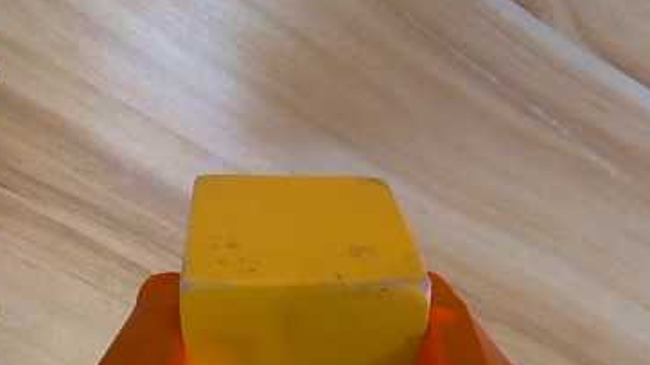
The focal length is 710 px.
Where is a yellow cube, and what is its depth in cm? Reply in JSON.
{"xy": [304, 274], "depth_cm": 11.5}
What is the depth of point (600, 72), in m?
0.189
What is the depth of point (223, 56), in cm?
19.4
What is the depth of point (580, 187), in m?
0.205
